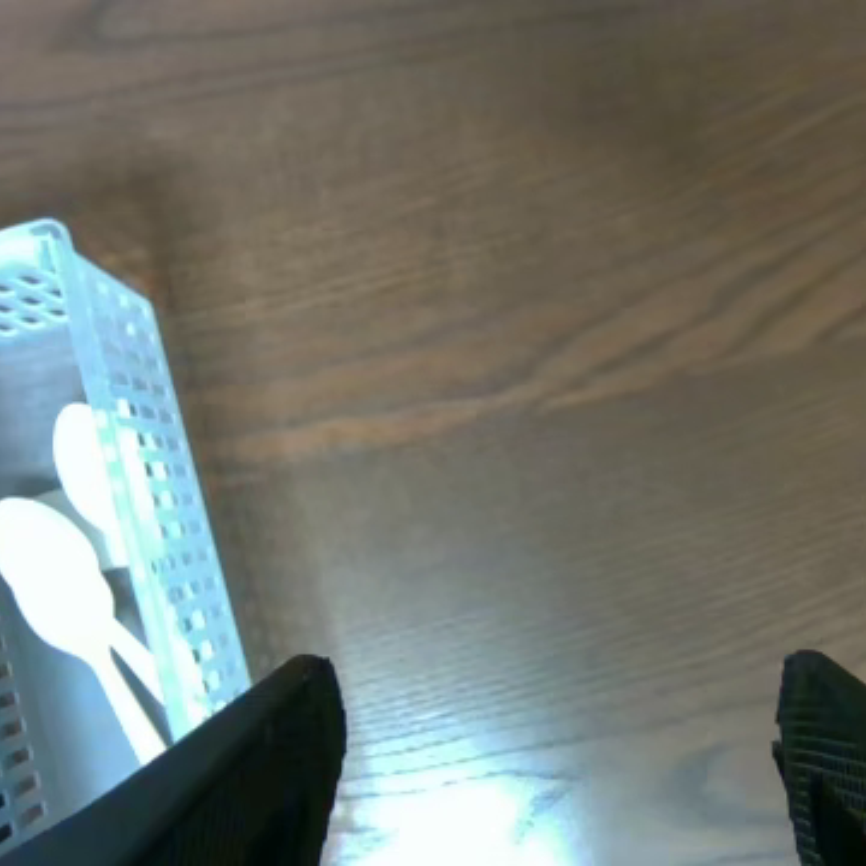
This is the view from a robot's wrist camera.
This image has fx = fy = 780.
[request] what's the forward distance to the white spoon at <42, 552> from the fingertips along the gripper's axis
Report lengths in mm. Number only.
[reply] 233
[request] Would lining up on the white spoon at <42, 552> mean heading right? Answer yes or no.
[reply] no
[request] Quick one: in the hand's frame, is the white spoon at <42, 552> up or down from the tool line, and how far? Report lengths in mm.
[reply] 132 down
